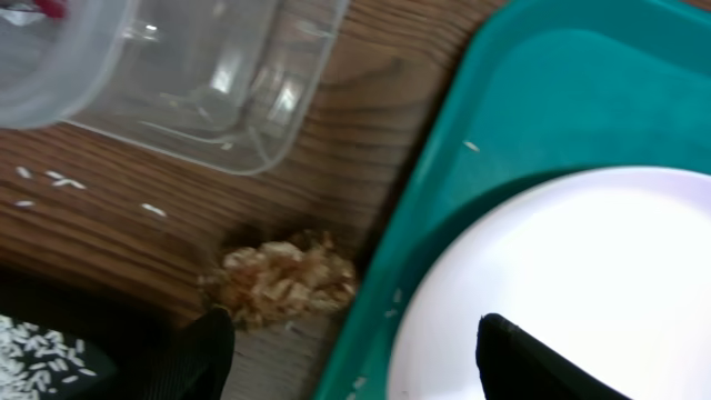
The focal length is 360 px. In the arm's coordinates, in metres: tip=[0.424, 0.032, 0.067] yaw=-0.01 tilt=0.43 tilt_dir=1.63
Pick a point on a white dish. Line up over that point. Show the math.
White dish: at (583, 260)
Going straight down, the gripper lands at: (359, 272)
Error right in the image ≈ 0.100 m
Error up in the image ≈ 0.007 m
Image right, in the arm's axes = (cos(yaw), sin(yaw)) = (cos(-0.01), sin(-0.01)) = (1.000, -0.010)
Image up, in the arm's axes = (-sin(yaw), cos(yaw)) = (0.010, 1.000)
Move = error right × image right + error up × image up = 0.100 × (1.000, -0.010) + 0.007 × (0.010, 1.000) = (0.100, 0.006) m
Target = tip + move = (0.424, 0.032) + (0.100, 0.006) = (0.524, 0.038) m
Length of the move = √(0.100² + 0.006²) = 0.100 m
Lined up before the move (within 0.02 m)? 0.100 ≥ 0.02, so no
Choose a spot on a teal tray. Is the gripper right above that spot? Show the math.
Teal tray: at (581, 90)
Going straight down, the gripper lands at: (359, 272)
Error right in the image ≈ 0.097 m
Error up in the image ≈ 0.081 m
Image right, in the arm's axes = (cos(yaw), sin(yaw)) = (cos(-0.01), sin(-0.01)) = (1.000, -0.010)
Image up, in the arm's axes = (-sin(yaw), cos(yaw)) = (0.010, 1.000)
Move = error right × image right + error up × image up = 0.097 × (1.000, -0.010) + 0.081 × (0.010, 1.000) = (0.098, 0.080) m
Target = tip + move = (0.424, 0.032) + (0.098, 0.080) = (0.522, 0.112) m
Length of the move = √(0.098² + 0.080²) = 0.127 m
Lined up (within 0.02 m)? 0.127 ≥ 0.02, so no
